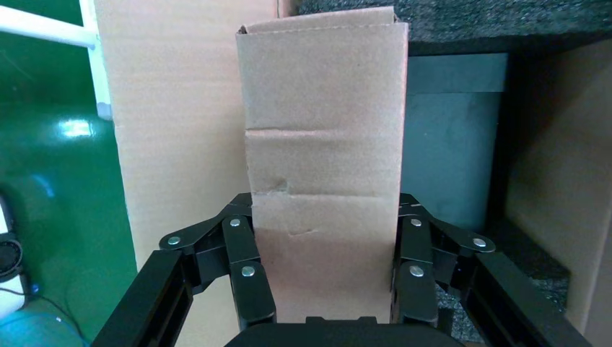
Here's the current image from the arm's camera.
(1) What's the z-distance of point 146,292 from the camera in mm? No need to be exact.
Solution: 89 mm
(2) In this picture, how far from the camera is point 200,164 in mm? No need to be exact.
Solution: 268 mm
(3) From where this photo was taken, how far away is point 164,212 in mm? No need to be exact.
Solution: 272 mm
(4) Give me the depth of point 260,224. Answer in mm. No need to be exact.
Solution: 129 mm
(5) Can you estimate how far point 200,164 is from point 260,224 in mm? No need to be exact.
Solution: 160 mm
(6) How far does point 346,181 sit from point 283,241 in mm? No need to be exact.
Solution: 37 mm
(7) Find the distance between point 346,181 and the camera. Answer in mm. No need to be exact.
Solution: 118 mm
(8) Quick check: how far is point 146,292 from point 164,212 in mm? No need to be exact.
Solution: 198 mm
